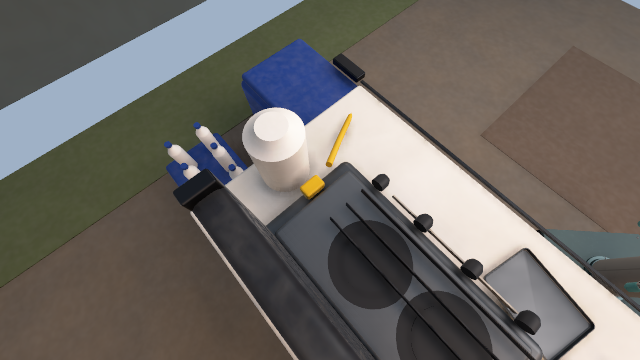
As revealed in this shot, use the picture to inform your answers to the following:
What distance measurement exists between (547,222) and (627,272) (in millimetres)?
599

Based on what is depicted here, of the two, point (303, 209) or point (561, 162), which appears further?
point (561, 162)

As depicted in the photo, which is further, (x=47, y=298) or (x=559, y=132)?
(x=559, y=132)

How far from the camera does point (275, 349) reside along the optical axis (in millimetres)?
1439

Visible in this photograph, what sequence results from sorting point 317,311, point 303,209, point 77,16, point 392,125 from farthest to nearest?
1. point 77,16
2. point 392,125
3. point 303,209
4. point 317,311

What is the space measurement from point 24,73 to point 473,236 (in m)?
3.233

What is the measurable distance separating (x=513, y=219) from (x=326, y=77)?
1130 millimetres

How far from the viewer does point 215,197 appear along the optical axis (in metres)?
0.385

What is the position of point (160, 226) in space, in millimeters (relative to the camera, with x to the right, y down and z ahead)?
(-1057, 308, 1707)

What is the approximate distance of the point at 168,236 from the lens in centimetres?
168.1

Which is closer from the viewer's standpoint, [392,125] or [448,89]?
[392,125]

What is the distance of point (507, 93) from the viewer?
2075 mm

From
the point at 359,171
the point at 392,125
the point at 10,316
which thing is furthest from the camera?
the point at 10,316

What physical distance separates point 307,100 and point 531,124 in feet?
5.765

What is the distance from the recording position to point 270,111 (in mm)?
788

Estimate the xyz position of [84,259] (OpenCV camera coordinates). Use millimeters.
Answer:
(-1493, 504, 1634)

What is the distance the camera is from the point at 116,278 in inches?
62.56

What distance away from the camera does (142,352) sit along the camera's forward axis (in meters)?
1.441

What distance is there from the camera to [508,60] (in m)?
2.205

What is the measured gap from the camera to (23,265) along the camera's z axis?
5.306ft

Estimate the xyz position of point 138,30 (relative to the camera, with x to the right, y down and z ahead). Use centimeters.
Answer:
(-164.1, -135.1, 232.9)

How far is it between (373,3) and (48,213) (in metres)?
3.131

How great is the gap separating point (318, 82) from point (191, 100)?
3.937 ft
